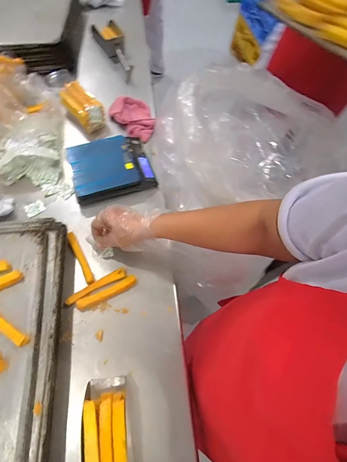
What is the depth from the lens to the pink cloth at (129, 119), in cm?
74.3
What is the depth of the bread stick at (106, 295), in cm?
53.3
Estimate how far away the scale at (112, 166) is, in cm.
65.1
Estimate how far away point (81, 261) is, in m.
0.55
